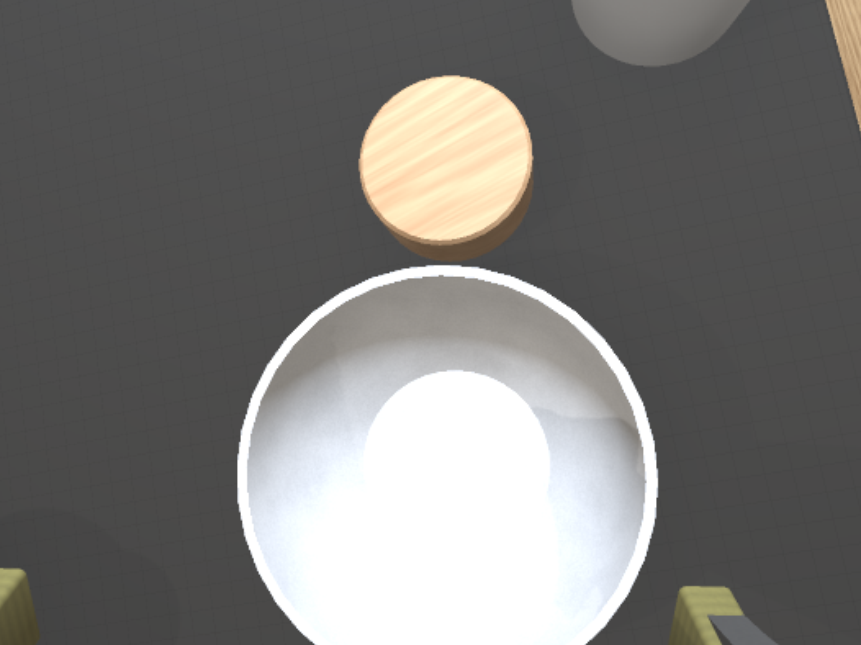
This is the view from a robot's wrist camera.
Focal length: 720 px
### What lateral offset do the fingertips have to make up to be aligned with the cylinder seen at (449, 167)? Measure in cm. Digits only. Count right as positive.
2

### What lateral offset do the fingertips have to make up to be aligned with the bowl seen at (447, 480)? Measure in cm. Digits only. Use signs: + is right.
2

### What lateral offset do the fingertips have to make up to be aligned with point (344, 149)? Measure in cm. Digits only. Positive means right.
-2

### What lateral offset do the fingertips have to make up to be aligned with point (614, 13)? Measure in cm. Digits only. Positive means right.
7

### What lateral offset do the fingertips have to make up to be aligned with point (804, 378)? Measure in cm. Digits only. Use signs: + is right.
13

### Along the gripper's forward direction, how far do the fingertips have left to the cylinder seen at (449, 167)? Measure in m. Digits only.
0.14

